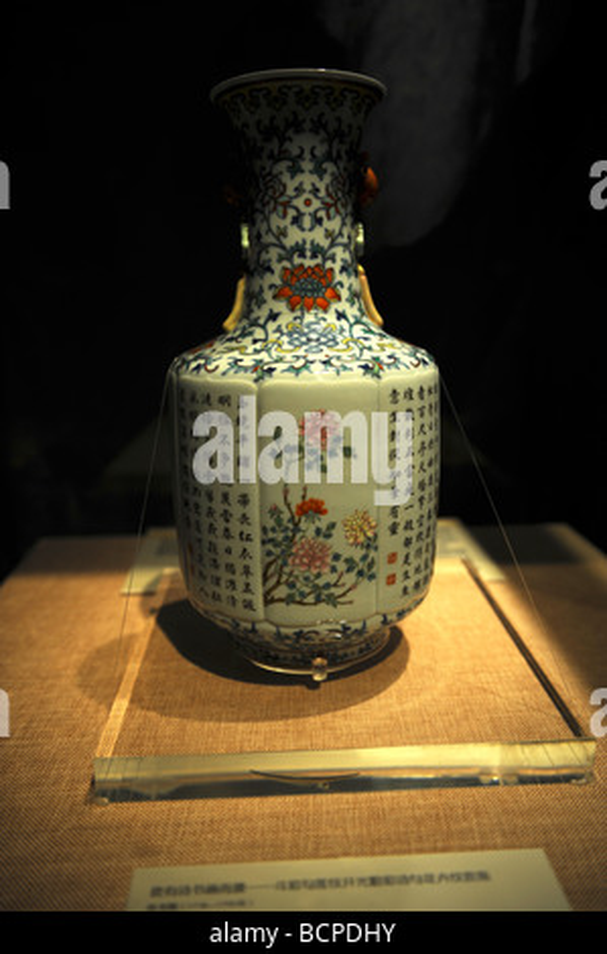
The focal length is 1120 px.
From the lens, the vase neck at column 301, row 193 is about 59.7 cm away.
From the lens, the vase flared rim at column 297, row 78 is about 56.6 cm away.
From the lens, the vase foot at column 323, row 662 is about 62.9 cm away.
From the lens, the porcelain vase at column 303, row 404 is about 56.3 cm away.
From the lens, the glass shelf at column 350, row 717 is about 61.4 cm away.
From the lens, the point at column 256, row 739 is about 59.6 cm away.
